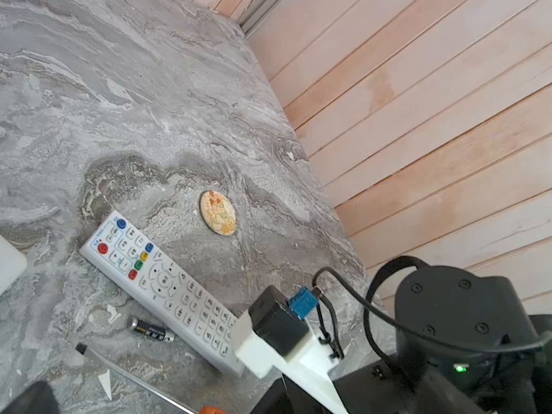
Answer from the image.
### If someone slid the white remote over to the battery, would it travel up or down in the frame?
down

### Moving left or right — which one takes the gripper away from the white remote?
right

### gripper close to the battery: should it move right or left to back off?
right

